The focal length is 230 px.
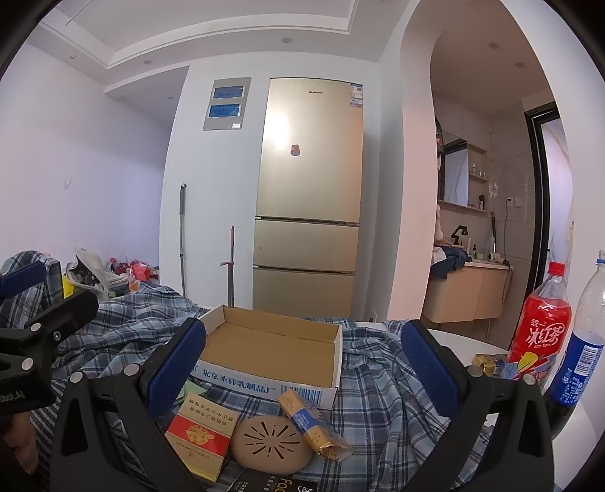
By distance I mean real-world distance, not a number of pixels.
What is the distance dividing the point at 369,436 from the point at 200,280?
1763 millimetres

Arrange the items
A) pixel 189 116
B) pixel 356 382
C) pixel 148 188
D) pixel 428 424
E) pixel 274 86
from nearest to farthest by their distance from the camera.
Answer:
pixel 428 424 < pixel 356 382 < pixel 274 86 < pixel 189 116 < pixel 148 188

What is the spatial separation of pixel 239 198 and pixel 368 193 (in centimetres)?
95.7

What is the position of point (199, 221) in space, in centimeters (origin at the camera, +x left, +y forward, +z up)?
(78.9, 166.2, 23.8)

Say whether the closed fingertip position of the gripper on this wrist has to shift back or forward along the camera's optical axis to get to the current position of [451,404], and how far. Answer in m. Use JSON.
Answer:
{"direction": "back", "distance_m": 0.074}

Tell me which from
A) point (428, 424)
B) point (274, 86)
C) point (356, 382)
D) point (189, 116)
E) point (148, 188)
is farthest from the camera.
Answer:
point (148, 188)

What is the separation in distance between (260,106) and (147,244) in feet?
8.879

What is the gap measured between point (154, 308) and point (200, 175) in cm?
147.9

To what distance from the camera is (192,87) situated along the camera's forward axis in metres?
1.506

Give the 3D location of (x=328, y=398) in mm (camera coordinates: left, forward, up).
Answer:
(-32, 237, -174)

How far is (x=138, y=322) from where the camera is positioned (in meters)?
0.347

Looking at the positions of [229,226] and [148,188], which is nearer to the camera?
[229,226]

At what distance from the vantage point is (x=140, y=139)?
249.0cm

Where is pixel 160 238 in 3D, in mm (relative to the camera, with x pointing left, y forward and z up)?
(1172, 1680, 118)

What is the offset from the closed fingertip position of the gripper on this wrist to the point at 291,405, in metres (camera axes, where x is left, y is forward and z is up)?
(0.011, 0.065, -0.115)

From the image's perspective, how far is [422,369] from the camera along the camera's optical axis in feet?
0.263

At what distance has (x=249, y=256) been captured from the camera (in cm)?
169.2

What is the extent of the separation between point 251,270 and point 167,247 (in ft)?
2.461

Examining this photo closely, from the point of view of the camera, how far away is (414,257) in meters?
1.240

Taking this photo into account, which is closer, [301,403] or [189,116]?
[301,403]

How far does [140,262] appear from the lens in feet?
9.290

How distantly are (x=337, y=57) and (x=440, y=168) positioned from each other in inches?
52.06

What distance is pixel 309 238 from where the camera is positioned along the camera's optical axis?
1.156 m

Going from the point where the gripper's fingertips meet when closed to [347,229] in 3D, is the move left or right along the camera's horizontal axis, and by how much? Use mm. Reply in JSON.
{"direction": "right", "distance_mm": 230}

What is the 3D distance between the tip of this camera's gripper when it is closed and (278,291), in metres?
1.079

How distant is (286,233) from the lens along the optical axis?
115.4 centimetres

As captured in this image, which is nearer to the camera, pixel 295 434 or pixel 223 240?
pixel 295 434
